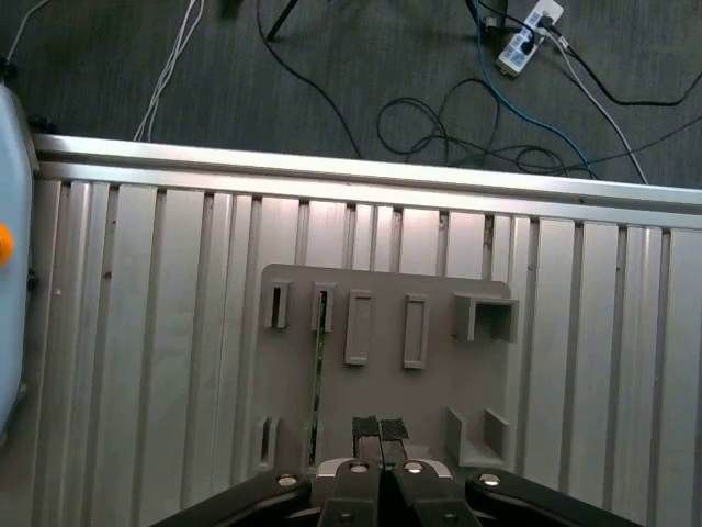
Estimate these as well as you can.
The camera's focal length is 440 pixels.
**Question:** Give me the range from the camera to the grey holder plate seen at (384,384).
**Answer:** Around 35.7 centimeters

**Question:** From the camera, how far is pixel (114,268)?
**Answer:** Around 35.9 centimeters

**Question:** Pixel (644,477) or pixel (177,92), which one's closer?
**Answer:** Pixel (644,477)

**Question:** Which is closer: pixel (121,324), pixel (203,96)?
**Answer:** Pixel (121,324)

**Question:** How far into the scene is pixel (365,156), counting from the camera?
**Answer:** Around 121.7 centimeters

**Question:** Let me know the depth of pixel (630,139).
**Answer:** Around 126.0 centimeters

